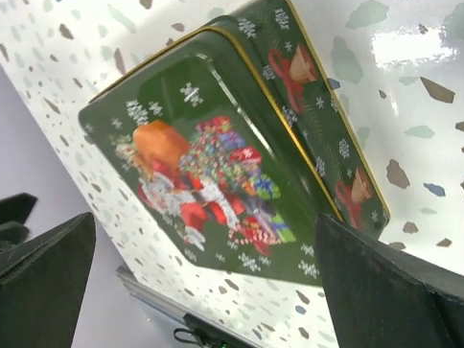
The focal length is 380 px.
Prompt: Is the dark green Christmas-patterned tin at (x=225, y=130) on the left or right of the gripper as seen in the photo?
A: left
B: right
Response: B

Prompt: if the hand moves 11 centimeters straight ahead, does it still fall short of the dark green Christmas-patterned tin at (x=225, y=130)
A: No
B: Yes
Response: A

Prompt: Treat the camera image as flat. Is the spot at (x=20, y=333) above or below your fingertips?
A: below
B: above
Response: A

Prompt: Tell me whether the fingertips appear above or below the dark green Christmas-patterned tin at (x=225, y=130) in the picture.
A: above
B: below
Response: B

